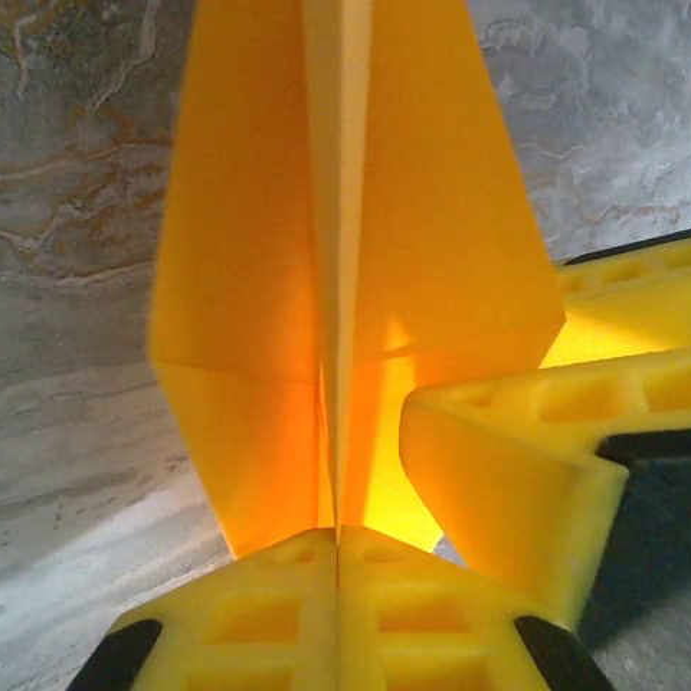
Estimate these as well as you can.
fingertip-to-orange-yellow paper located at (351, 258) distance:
0.05 m
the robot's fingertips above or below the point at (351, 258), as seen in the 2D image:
below
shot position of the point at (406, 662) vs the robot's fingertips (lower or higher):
lower
